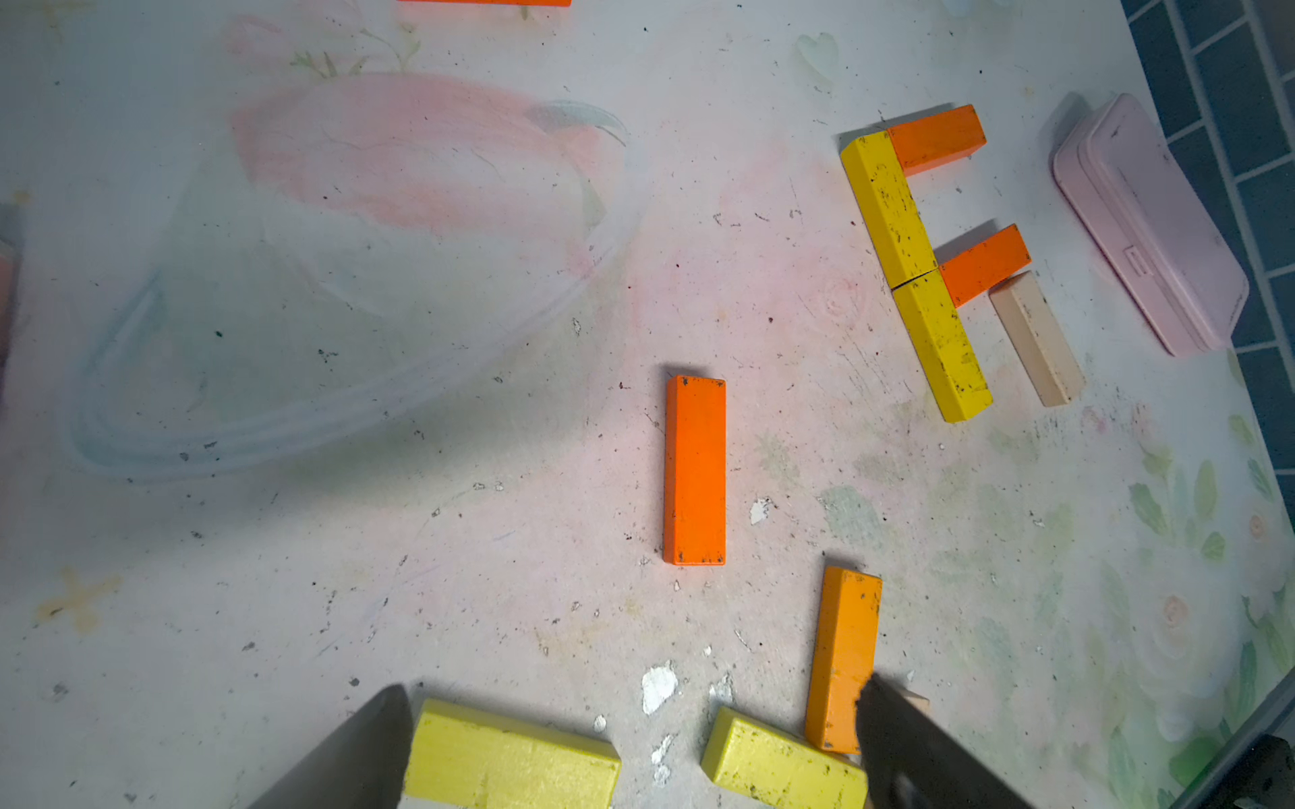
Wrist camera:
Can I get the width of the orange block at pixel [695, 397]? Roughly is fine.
Approx. 3 centimetres
